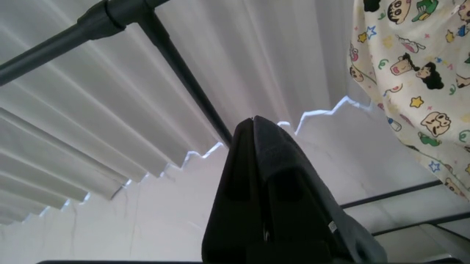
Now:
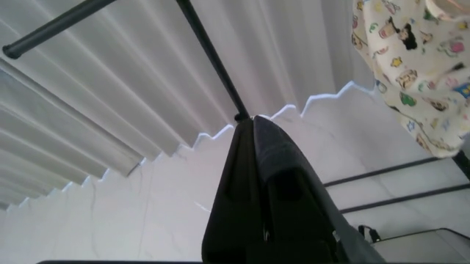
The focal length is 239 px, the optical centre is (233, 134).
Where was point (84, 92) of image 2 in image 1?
[59, 116]
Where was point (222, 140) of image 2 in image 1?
[212, 158]
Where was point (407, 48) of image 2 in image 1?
[429, 87]
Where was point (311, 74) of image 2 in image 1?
[305, 90]
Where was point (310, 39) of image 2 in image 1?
[305, 56]
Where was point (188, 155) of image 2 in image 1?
[176, 176]
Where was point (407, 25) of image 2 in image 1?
[430, 63]
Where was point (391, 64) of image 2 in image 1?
[410, 105]
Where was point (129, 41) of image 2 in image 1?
[107, 61]
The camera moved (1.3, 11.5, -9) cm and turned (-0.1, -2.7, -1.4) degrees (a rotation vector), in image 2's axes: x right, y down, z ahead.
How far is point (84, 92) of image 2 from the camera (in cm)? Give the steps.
Same point in image 1: (59, 116)
Lens distortion: small
Corrected for the turn = (59, 116) rotated by (0.1, 2.7, 1.4) degrees = (76, 112)
Parallax in y = 112 - 92 = 20 px
Pixels from centre = 112 - 134 = -22 px
Depth = (focal length * move down - pixels from centre * move ahead) / parallax = (239 * 11.5 - (-22) * (-9)) / 20 = (2748.5 - 198) / 20 = 2550.5 / 20 = 127.5 cm
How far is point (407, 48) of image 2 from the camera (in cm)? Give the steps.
Same point in image 1: (429, 87)
Lens distortion: small
Corrected for the turn = (429, 87) rotated by (0.1, 2.7, 1.4) degrees = (450, 90)
Parallax in x = 450 - 407 = 43 px
Pixels from centre = 450 - 233 = 217 px
Depth = (focal length * move right - pixels from centre * move ahead) / parallax = (239 * 1.3 - 217 * (-9)) / 43 = (310.7 - (-1953)) / 43 = 2263.7 / 43 = 52.6 cm
